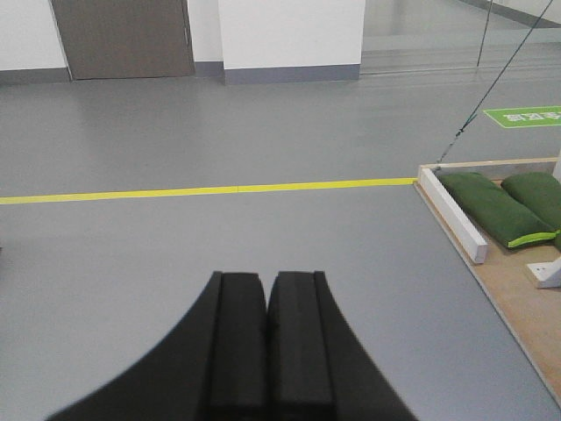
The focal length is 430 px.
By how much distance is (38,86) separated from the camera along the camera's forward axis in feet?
10.521

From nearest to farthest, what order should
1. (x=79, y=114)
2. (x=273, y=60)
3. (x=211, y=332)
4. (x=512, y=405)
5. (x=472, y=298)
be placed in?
(x=211, y=332), (x=512, y=405), (x=472, y=298), (x=79, y=114), (x=273, y=60)

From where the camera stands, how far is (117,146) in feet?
7.511

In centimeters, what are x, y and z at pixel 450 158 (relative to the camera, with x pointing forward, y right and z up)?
(207.0, 86.2, 15.5)

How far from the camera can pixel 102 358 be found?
3.793ft

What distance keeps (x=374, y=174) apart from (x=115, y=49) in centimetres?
222.4

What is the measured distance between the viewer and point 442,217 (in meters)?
1.618

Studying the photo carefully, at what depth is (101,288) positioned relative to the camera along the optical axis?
1382 millimetres

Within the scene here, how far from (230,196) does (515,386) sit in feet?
3.830

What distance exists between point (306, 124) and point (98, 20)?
1.746m

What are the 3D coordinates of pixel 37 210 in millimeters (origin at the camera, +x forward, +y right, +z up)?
(1780, -943, -82)

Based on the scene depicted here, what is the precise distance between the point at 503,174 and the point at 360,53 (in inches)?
60.80

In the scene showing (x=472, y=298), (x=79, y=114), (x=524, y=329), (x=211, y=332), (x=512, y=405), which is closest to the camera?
(x=211, y=332)

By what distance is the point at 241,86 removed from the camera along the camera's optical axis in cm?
304.4

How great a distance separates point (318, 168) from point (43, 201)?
3.924 feet

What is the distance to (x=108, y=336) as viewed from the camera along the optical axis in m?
1.218

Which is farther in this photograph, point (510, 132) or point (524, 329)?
point (510, 132)

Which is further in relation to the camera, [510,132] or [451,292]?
[510,132]

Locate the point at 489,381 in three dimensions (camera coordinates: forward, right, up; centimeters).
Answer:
(105.6, 53.3, -46.2)

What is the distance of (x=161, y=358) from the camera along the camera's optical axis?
0.096 meters

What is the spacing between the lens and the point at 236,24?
2884 millimetres

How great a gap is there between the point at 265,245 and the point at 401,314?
515 mm
